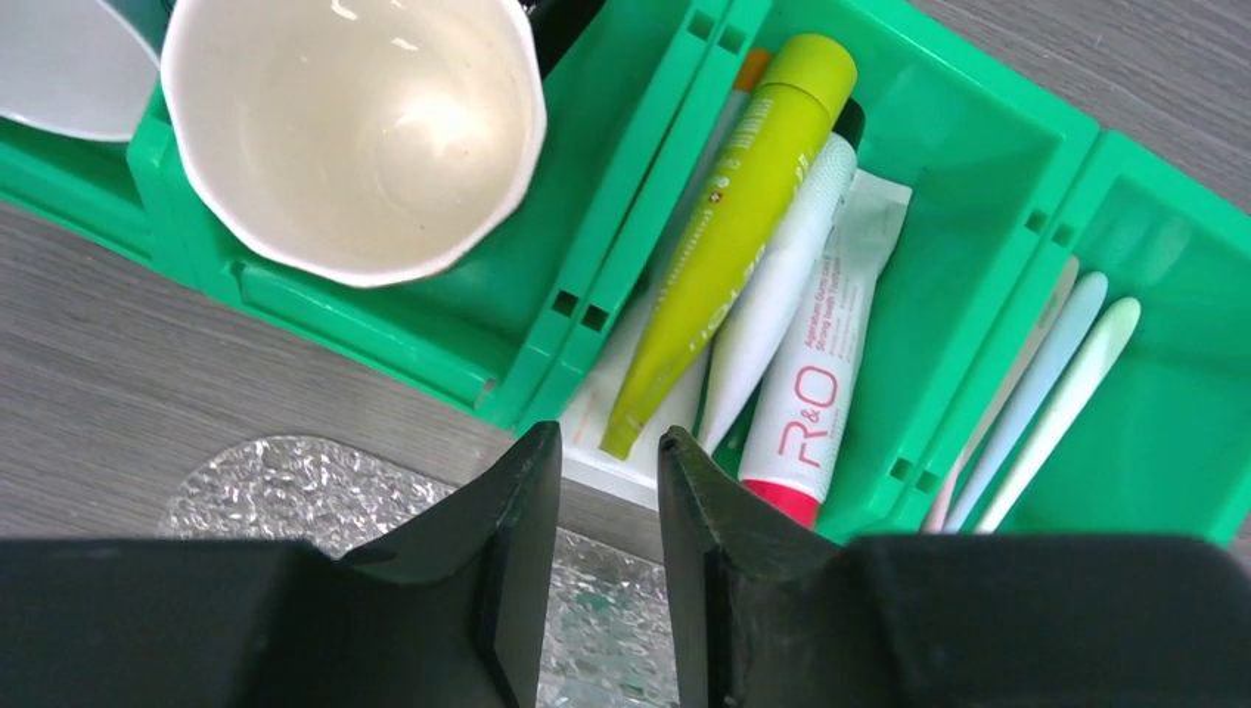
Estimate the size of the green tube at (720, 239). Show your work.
True span ~ 14.7 cm
Endpoints: (604, 450), (831, 40)
Apparent span = sqrt((831 - 604)**2 + (450 - 40)**2) = 469 px
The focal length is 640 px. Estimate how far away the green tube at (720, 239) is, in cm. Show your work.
Depth = focal length * true span / apparent span = 640 * 14.7 / 469 = 20.1 cm
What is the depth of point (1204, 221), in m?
0.203
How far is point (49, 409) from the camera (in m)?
0.256
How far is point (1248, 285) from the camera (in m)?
0.222
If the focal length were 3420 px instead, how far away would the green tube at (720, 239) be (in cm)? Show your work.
Depth = focal length * true span / apparent span = 3420 * 14.7 / 469 = 107.2 cm
